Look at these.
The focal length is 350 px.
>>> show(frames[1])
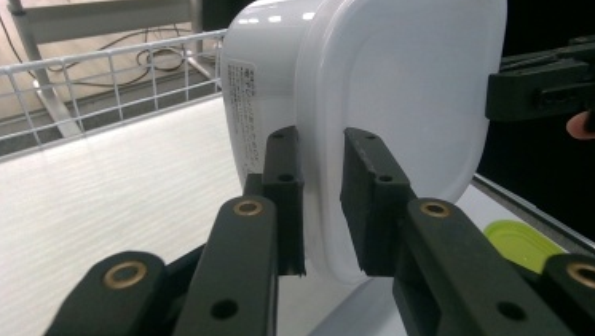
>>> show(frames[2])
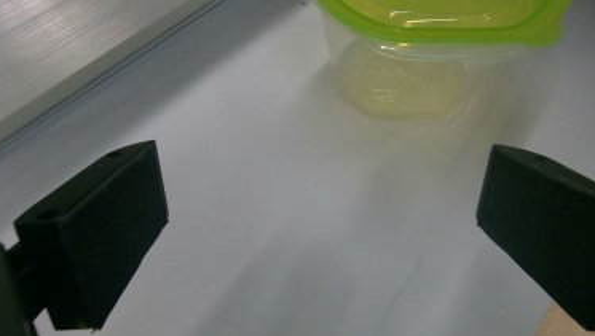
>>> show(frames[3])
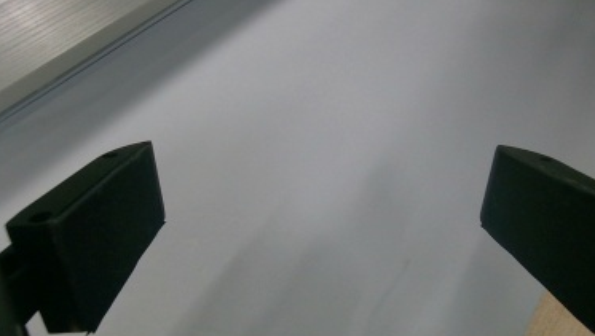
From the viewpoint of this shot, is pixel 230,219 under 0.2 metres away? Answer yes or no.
yes

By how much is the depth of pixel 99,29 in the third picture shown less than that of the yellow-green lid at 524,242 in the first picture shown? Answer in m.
0.241 metres

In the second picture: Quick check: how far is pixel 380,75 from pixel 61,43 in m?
approximately 0.184 metres

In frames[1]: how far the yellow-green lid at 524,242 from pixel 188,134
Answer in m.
approximately 0.490 metres

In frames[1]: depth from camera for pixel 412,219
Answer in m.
approximately 0.072 metres

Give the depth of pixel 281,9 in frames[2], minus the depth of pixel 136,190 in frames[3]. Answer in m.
0.148 metres

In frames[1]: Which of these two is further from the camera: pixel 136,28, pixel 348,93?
pixel 136,28

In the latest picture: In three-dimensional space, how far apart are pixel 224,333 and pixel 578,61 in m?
approximately 0.230 metres

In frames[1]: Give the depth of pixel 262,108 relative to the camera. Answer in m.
approximately 0.153 metres

